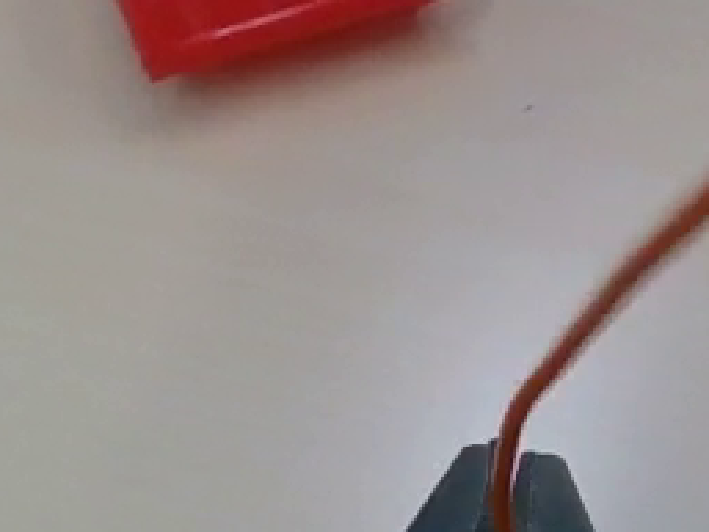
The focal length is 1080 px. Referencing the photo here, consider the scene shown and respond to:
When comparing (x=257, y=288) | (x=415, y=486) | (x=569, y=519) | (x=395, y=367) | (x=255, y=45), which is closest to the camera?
(x=569, y=519)

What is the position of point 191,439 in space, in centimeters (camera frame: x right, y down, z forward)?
(-4.8, 5.3, 33.8)

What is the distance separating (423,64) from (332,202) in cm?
7.0

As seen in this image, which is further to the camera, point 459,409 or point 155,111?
point 155,111

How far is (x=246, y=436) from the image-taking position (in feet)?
1.101

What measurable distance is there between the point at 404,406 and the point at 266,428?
0.042 metres

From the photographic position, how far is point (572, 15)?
0.417 meters

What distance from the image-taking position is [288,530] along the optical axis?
1.041ft

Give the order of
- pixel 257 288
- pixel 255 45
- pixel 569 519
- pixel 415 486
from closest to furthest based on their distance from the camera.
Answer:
pixel 569 519, pixel 415 486, pixel 257 288, pixel 255 45

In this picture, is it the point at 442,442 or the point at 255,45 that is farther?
the point at 255,45

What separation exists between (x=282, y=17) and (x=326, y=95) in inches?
1.32

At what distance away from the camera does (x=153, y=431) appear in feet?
1.119

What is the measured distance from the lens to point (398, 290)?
1.173ft

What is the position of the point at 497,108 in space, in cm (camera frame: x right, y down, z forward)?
(5.3, -5.7, 39.6)

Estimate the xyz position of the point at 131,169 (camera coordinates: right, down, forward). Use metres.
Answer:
(-0.075, -0.033, 0.398)

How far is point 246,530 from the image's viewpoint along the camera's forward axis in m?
0.319

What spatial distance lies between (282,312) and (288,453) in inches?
1.96

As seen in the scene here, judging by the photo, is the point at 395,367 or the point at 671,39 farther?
the point at 671,39

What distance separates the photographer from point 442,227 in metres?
0.369

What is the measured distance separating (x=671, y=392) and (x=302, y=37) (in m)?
0.179

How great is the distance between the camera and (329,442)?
0.331 m

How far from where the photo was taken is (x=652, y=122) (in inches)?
15.14

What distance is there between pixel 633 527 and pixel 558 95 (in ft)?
0.550
